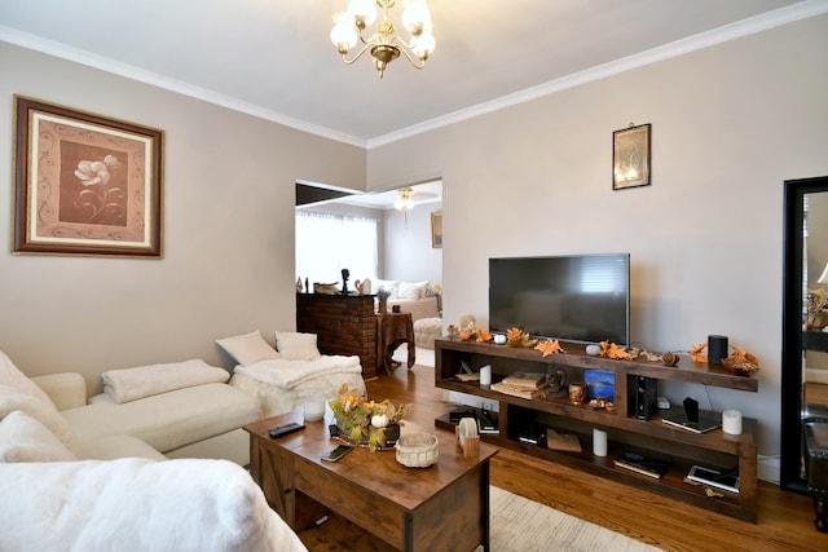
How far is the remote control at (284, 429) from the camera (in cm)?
201.4
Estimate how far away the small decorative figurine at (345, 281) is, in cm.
495.3
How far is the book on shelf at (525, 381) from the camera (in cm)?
298.2
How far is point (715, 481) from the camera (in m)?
2.230
